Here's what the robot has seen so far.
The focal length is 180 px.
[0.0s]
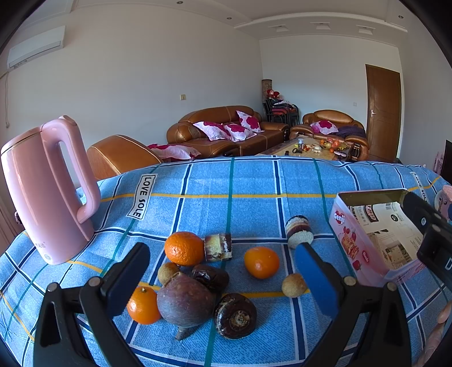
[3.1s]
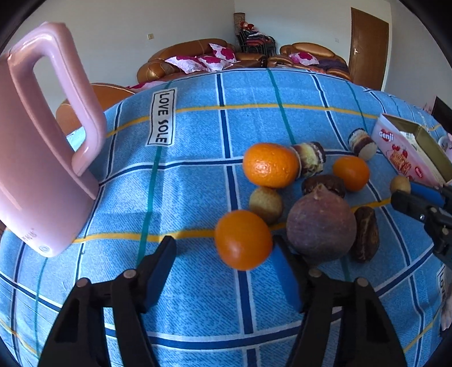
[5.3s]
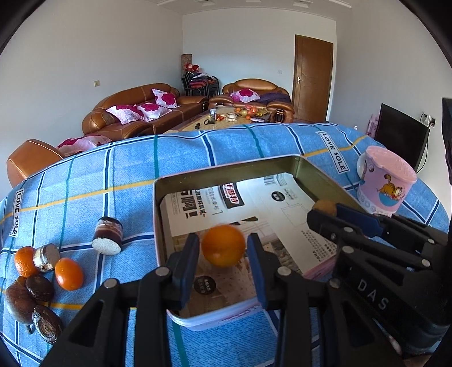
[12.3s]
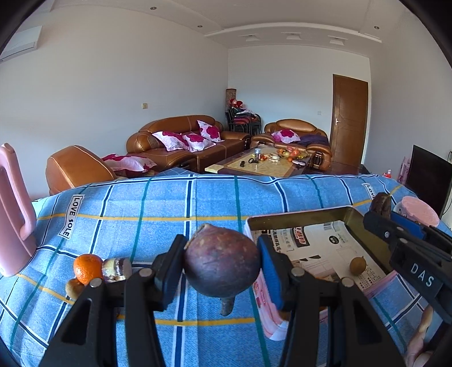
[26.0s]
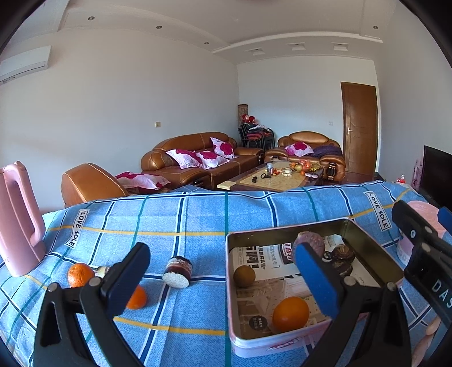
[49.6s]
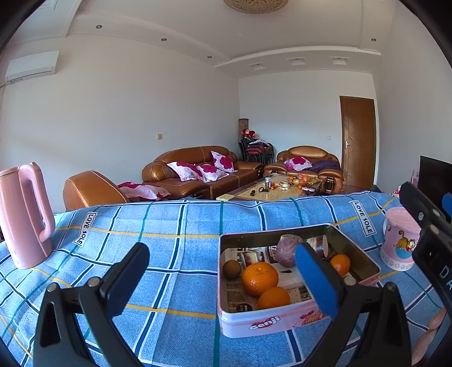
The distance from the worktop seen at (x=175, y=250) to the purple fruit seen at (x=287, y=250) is 187 millimetres.
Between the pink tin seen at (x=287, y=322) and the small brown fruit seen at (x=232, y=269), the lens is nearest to the pink tin.
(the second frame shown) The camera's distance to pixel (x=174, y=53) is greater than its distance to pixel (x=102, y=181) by 1639 millimetres.
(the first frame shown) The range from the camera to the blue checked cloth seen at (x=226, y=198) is 277 millimetres.
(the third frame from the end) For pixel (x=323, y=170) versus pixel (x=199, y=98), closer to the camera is pixel (x=323, y=170).
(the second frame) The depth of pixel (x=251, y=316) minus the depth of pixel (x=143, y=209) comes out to -61 millimetres.
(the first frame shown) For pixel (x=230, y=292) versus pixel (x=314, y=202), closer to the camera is pixel (x=230, y=292).
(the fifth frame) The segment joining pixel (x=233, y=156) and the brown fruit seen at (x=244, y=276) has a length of 2973 millimetres.
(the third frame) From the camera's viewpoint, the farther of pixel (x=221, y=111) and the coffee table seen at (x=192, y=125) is pixel (x=221, y=111).
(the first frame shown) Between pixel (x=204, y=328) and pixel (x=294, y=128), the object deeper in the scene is pixel (x=294, y=128).
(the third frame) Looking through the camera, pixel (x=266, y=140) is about 278 millimetres away.
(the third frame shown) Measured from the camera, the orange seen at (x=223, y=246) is 123 millimetres away.
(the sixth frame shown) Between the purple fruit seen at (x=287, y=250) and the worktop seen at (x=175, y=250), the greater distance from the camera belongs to the worktop.
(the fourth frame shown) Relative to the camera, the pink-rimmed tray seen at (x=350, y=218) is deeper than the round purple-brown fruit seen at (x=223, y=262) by 168 millimetres.
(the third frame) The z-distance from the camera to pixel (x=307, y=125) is 329 millimetres.
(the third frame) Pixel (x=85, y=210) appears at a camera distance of 185 millimetres.
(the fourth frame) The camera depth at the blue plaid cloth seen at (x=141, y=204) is 266 millimetres.
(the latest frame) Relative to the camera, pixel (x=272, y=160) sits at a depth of 4151 millimetres.
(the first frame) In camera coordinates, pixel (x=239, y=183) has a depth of 290 millimetres.
